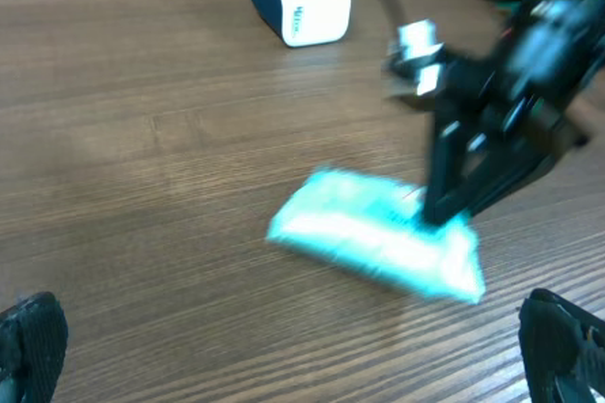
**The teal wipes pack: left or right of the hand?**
right

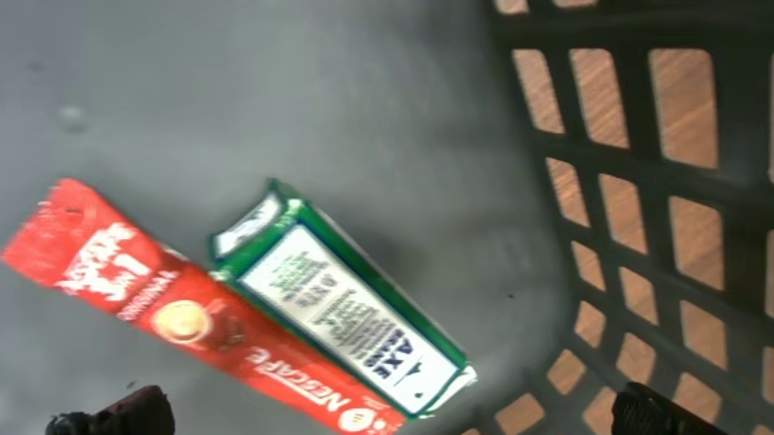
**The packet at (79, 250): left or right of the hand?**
left

